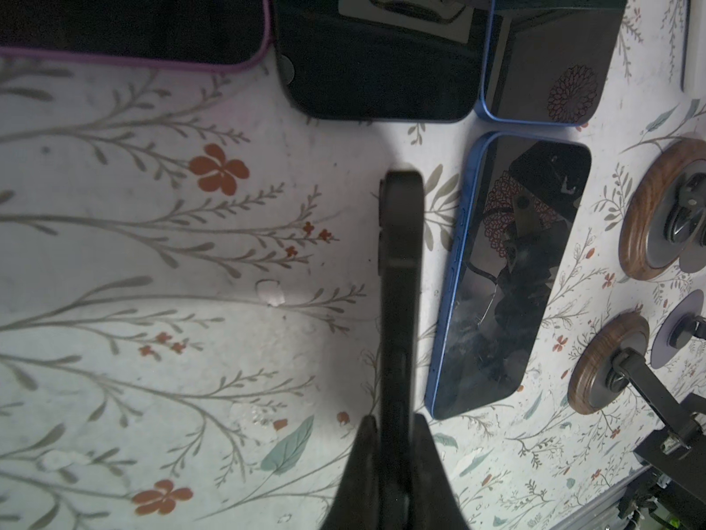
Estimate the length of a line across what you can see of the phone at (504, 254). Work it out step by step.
True size ~ 14.5 cm
Opposite edges: (462, 412), (536, 137)
Apparent size = sqrt((536 - 462)**2 + (412 - 137)**2) = 285 px
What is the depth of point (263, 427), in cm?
13.0
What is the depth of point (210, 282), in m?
0.101
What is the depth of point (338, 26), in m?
0.086
